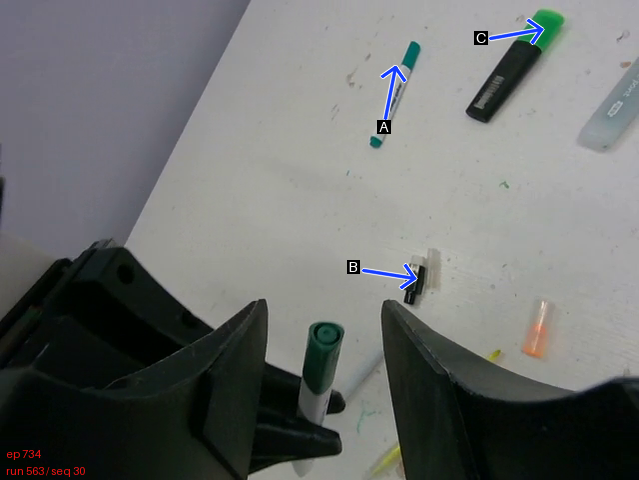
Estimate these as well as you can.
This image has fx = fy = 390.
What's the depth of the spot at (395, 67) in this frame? 42.9 cm
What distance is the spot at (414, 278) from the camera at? 32.7 cm
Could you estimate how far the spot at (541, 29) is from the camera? 33.2 cm
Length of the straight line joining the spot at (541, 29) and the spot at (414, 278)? 23.9 cm
